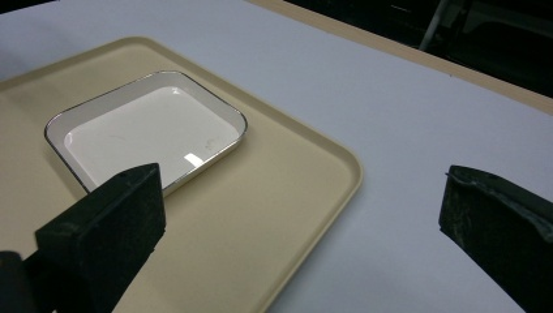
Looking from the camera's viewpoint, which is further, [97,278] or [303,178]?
[303,178]

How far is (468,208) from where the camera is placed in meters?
0.078

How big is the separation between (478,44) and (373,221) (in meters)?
1.020

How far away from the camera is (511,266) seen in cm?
6.7

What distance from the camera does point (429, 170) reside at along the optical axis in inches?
11.03

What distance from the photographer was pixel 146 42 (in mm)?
397

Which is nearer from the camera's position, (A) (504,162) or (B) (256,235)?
(B) (256,235)

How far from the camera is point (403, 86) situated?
376mm

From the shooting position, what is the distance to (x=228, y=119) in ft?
1.009

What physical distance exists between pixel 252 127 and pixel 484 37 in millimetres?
1087

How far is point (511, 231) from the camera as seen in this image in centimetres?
6.7

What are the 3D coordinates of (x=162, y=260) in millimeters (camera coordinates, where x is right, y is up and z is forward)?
(-83, -76, 206)

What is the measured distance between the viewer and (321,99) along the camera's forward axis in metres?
0.346

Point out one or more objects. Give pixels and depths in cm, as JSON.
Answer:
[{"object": "beige tray", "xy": [281, 209], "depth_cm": 24.0}, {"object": "white rectangular dish", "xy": [146, 133], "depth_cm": 28.9}]

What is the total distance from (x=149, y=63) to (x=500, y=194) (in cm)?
40.0

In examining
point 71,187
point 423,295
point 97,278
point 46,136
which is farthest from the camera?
point 46,136

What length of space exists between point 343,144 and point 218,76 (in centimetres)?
17.0

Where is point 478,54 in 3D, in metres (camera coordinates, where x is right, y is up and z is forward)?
(0.651, 0.329, 0.907)
